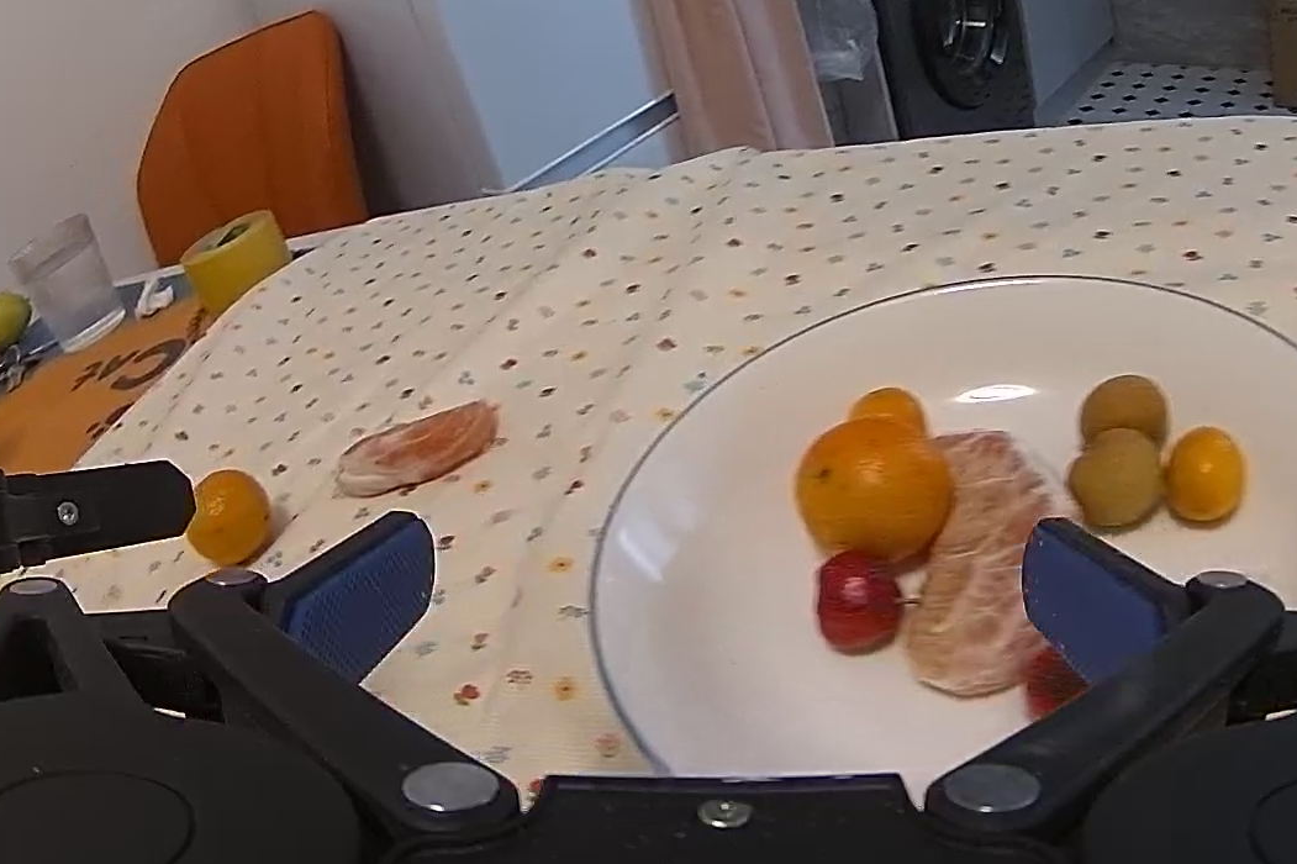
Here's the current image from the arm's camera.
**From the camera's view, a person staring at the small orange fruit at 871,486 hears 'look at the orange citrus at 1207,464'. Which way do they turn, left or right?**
Right.

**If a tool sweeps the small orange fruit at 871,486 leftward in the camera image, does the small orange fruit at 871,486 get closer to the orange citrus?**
No.

